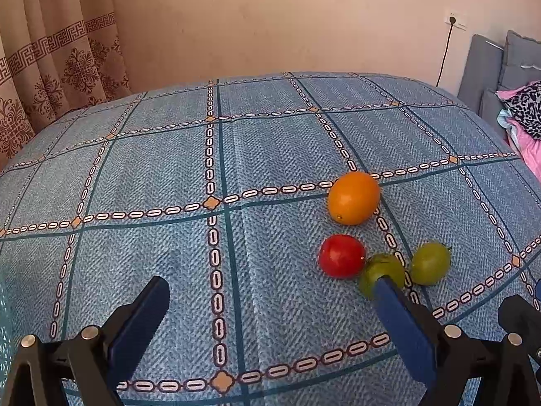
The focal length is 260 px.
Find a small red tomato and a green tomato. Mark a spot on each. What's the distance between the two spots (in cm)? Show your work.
Small red tomato: at (341, 256), depth ≈ 14.0 cm
Green tomato: at (431, 262), depth ≈ 13.5 cm
Offset in the image plane ≈ 6.1 cm
Depth offset = 14.0 − 13.5 = 0.5 cm
Distance = √(offset in the image plane² + depth offset²) = √(6.1² + 0.5²) = 6.1 cm
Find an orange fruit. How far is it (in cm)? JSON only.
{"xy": [353, 199], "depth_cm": 16.3}
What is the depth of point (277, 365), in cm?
11.9
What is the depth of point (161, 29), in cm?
72.0
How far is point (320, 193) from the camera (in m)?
0.202
